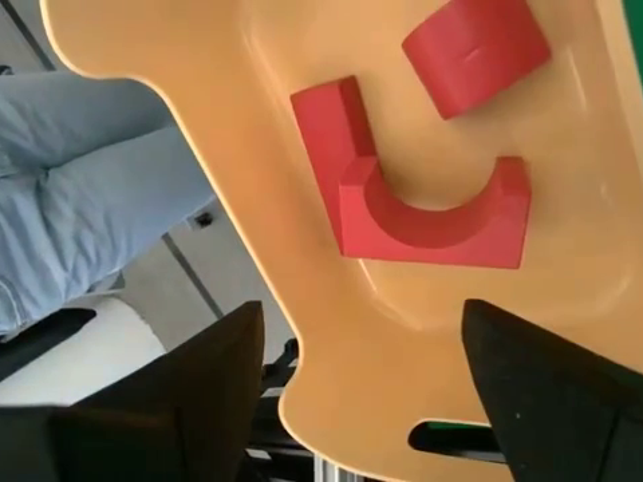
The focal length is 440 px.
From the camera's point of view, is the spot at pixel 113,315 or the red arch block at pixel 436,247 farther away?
The spot at pixel 113,315 is more distant.
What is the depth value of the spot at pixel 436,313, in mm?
The camera is 205mm from the spot at pixel 436,313.
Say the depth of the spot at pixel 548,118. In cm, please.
The camera is 14.6cm from the spot at pixel 548,118.
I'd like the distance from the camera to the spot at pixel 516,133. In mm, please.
Estimated at 154mm.
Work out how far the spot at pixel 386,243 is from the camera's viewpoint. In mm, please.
That's 170mm.
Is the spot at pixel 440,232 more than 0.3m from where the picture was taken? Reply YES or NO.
NO
